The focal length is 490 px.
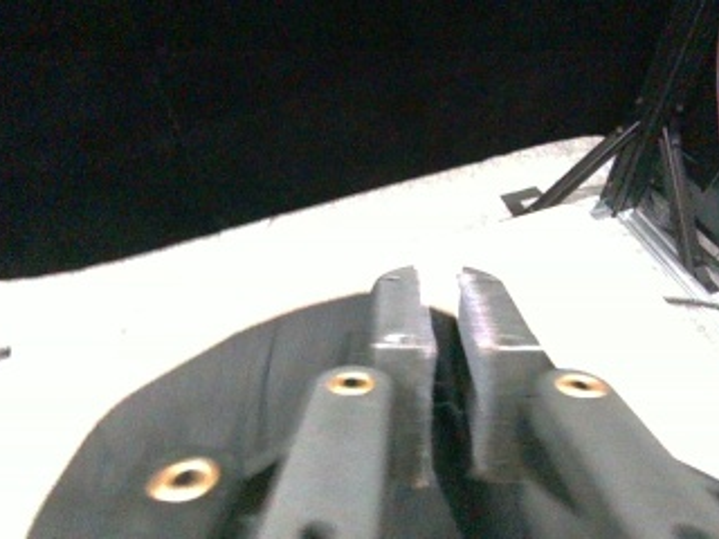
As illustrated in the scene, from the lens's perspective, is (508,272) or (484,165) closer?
(508,272)

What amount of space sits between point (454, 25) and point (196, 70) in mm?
517

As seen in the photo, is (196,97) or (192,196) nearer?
(196,97)

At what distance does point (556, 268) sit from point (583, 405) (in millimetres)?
457

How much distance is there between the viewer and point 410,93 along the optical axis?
1.073 m

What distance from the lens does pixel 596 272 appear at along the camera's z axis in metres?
0.478

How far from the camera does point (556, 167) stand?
141.8 centimetres

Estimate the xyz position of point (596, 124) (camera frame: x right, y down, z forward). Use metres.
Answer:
(0.640, -0.391, 1.277)

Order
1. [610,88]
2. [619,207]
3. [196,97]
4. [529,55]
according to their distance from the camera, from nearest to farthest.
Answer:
[196,97], [529,55], [610,88], [619,207]

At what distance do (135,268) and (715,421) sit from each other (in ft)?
3.883

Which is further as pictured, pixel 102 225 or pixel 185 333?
pixel 102 225

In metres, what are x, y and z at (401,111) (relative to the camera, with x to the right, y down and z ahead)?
(0.095, -0.358, 1.099)

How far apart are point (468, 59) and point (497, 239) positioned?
2.238 ft

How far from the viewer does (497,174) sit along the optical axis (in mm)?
1420

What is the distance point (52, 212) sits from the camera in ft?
3.475

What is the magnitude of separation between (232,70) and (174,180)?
0.926 feet

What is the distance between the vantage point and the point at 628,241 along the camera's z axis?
1334 millimetres

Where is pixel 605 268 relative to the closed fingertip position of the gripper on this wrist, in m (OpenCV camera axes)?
(0.235, -0.010, 0.370)

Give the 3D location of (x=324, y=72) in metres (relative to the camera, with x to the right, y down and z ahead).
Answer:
(-0.069, -0.397, 0.988)

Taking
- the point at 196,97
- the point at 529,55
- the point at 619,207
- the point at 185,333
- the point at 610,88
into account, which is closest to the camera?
the point at 185,333

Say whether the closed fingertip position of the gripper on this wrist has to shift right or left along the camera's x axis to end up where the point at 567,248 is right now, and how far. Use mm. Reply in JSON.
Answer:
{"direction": "right", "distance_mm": 205}

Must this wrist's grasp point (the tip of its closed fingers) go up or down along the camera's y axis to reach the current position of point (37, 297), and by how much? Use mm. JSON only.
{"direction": "down", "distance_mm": 63}

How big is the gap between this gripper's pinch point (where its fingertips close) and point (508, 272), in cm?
40.2

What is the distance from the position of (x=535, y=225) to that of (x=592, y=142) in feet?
3.749

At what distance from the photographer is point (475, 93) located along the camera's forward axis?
111.2 centimetres

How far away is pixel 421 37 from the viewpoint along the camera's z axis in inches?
38.70

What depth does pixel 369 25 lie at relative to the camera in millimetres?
942
